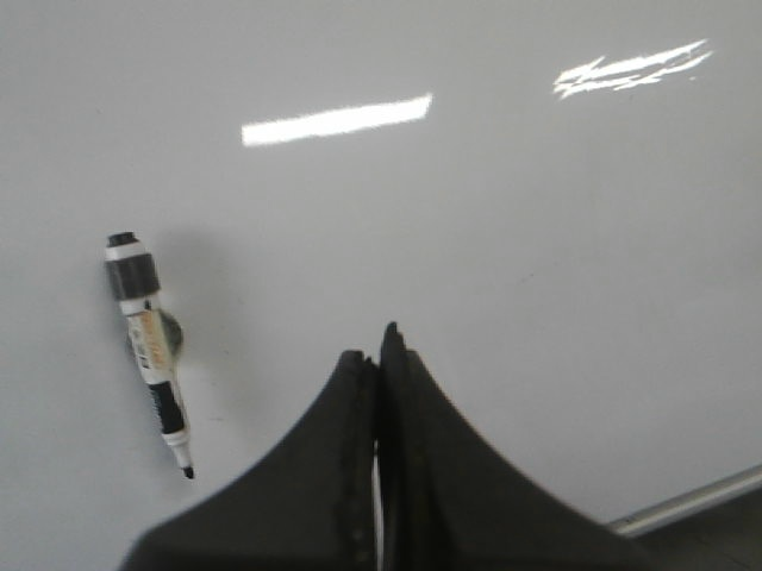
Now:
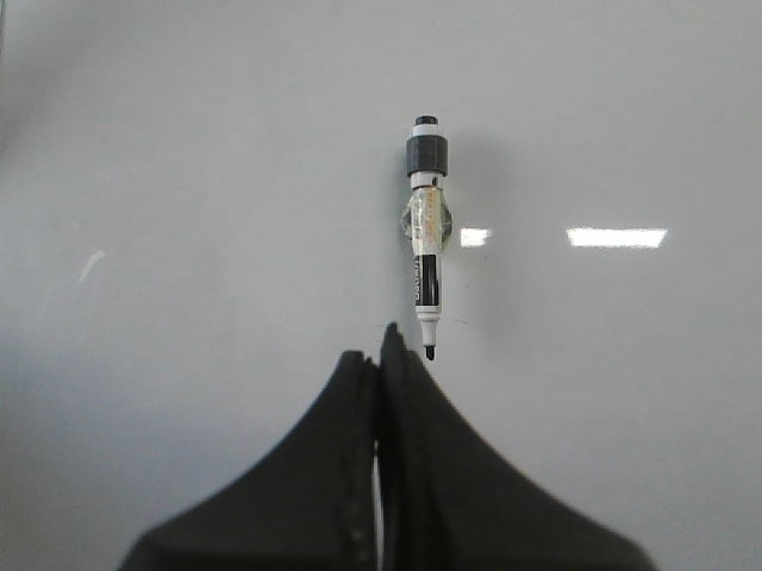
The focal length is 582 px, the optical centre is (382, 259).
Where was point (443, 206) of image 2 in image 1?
[165, 321]
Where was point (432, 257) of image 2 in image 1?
[166, 384]
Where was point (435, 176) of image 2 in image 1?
[146, 300]
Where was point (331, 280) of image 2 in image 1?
[60, 420]
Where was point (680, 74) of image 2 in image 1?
[375, 132]
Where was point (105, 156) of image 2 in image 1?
out of view
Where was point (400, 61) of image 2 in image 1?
[75, 161]
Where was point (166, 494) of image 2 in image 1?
out of view
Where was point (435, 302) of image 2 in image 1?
[180, 427]
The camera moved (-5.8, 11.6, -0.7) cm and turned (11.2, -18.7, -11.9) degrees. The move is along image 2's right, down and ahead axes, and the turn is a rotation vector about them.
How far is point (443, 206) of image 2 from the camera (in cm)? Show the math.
Same point in image 1: (165, 321)
Lens distortion: small
With the camera's turn undone = (165, 321) rotated by (-11.2, 18.7, 11.9) degrees = (341, 406)
Shift in y = 406 − 206 = 200 px
Pixels from centre = 406 − 259 = 147 px
Depth = (focal length × move down − pixels from centre × move ahead) / shift = (582 × 11.6 − 147 × (-0.7)) / 200 = (6751.2 − (-102.9)) / 200 = 6854.1 / 200 = 34.3 cm
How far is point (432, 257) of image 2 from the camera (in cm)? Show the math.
Same point in image 1: (166, 384)
Lens distortion: small
With the camera's turn undone = (166, 384) rotated by (-11.2, 18.7, 11.9) degrees = (326, 468)
Shift in y = 468 − 257 = 211 px
Pixels from centre = 468 − 259 = 209 px
Depth = (focal length × move down − pixels from centre × move ahead) / shift = (582 × 11.6 − 209 × (-0.7)) / 211 = (6751.2 − (-146.3)) / 211 = 6897.5 / 211 = 32.7 cm
